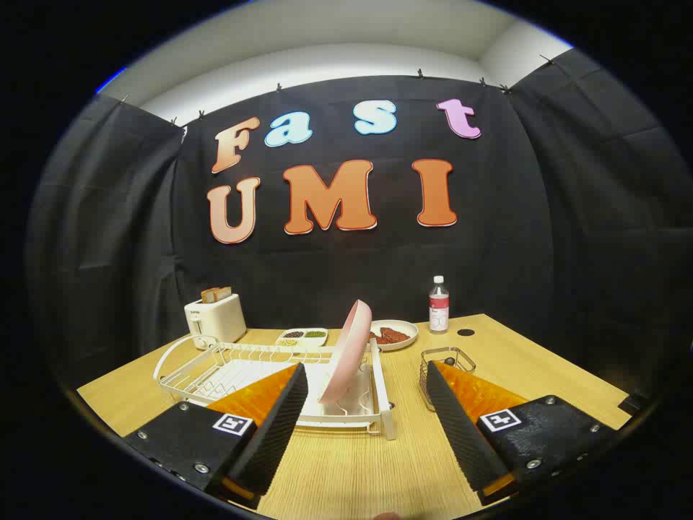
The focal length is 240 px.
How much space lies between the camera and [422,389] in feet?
1.129

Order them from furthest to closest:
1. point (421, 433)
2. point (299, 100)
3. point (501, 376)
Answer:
point (299, 100) > point (501, 376) > point (421, 433)

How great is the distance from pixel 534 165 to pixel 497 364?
92.5cm

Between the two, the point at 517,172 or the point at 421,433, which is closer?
the point at 421,433

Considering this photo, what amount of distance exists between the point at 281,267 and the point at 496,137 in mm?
1100

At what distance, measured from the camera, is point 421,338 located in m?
0.615

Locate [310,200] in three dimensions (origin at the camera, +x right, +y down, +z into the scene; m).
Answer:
(-0.136, -0.257, 0.857)

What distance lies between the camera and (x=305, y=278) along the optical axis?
868mm

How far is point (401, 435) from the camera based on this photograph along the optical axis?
22.8 cm

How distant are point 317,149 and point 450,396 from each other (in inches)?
38.52

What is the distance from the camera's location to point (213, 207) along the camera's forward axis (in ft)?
2.998

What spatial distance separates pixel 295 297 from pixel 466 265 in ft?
2.151

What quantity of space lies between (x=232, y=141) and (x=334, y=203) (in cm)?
65.4

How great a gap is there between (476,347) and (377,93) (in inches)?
46.99

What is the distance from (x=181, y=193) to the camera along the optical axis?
0.939 meters

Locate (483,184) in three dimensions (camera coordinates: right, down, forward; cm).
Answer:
(52.7, -34.7, 77.0)

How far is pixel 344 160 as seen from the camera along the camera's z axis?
83.9 centimetres

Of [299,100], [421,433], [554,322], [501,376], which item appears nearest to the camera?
[421,433]

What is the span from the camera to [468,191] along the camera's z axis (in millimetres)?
781

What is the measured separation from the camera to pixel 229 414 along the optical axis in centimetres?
6.5

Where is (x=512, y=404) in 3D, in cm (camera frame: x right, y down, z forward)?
(7.3, 7.3, 6.5)

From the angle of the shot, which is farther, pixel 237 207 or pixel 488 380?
pixel 237 207
